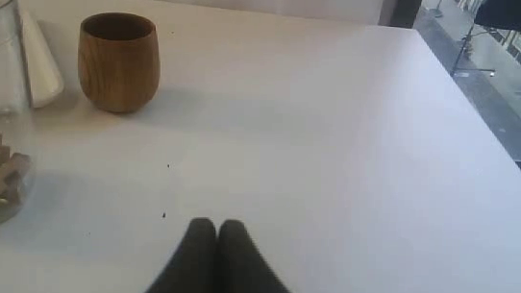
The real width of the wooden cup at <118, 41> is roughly 7 centimeters.
